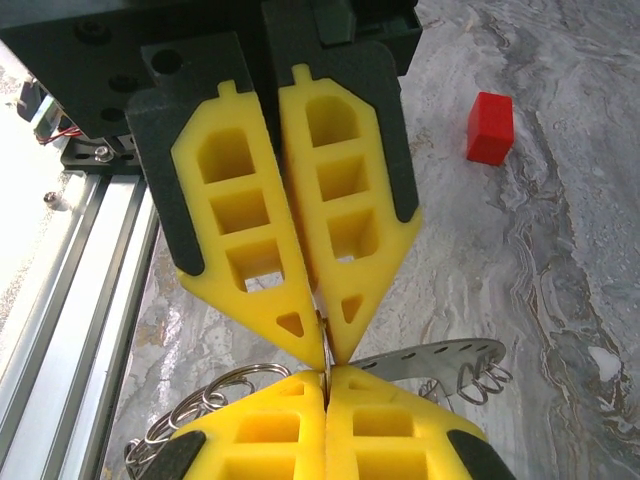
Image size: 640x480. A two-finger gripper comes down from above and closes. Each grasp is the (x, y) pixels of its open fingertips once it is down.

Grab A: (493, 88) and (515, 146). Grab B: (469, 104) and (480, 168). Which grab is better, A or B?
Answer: B

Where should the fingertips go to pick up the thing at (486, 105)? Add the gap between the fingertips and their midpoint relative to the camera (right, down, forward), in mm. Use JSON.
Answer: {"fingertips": [[444, 127], [525, 140]], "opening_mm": 72, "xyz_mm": [146, -95, 347]}

